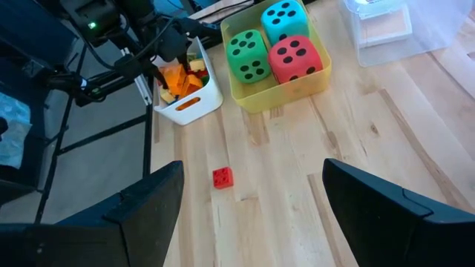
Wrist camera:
> Say whether the white tray at <194, 105> is less than 900 mm from the pincer tips. Write 1 for yes and 0 for no.
1
> How far would the fingers have to move in a straight line to touch the yellow tray at <315, 87>? No need to be exact.
The gap from the gripper tips to the yellow tray at <315, 87> is around 383 mm.
